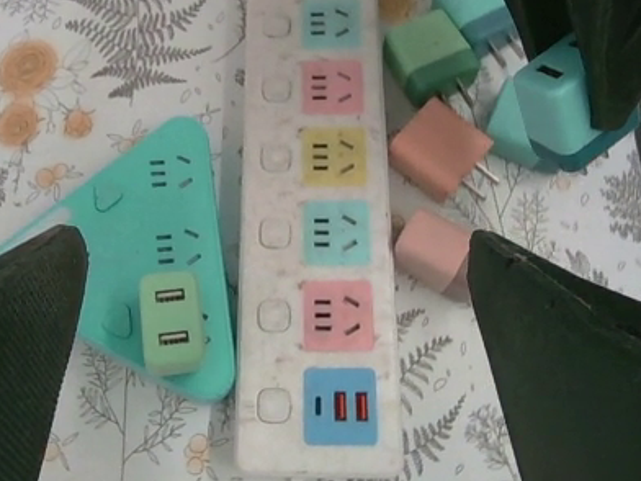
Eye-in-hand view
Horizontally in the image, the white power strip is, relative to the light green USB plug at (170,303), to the right.
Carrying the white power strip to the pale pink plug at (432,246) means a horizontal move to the right in the frame.
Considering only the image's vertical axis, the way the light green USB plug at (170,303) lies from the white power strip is up.
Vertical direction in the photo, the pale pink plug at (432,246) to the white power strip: down.
